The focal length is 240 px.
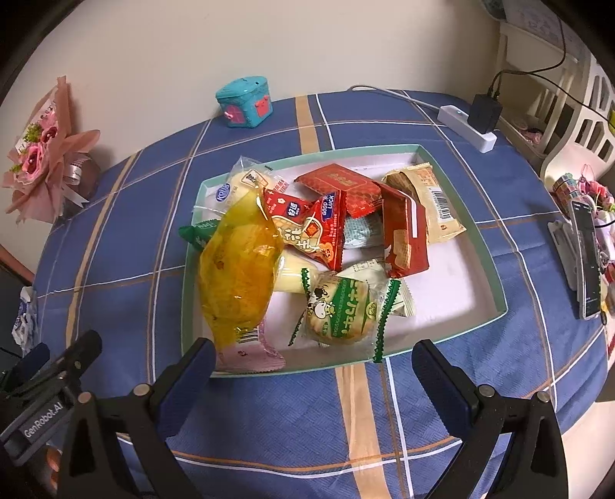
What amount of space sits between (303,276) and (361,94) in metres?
0.438

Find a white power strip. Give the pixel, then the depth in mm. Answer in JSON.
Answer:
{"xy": [467, 129], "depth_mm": 286}

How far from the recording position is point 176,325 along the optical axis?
0.711ft

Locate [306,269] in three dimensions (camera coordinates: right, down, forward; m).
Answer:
(-0.004, 0.000, 0.193)

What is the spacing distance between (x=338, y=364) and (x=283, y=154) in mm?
283

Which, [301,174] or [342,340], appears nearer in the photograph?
[342,340]

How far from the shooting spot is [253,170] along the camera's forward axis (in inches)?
9.07

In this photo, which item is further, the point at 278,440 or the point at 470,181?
the point at 470,181

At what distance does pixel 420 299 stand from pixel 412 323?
0.024 meters

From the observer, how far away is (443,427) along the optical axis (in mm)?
145

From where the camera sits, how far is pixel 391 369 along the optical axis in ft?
0.581

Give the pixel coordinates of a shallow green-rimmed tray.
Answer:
[496, 269]

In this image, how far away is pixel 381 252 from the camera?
223 mm

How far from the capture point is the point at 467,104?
0.377 metres

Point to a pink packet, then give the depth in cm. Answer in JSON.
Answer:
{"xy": [250, 355], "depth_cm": 16.4}

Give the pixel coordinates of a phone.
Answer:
[586, 253]

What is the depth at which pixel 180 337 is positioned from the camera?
0.689 feet

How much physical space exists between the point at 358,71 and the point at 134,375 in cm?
64.7

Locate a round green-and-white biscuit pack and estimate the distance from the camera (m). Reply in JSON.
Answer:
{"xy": [342, 311], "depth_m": 0.165}

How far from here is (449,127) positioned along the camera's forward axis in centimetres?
32.0

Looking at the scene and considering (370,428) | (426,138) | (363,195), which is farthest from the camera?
(426,138)

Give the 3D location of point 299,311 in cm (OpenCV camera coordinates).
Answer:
(-1.0, 3.7, 20.9)

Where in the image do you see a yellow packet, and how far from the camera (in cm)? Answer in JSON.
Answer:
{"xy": [238, 269], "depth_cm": 14.3}
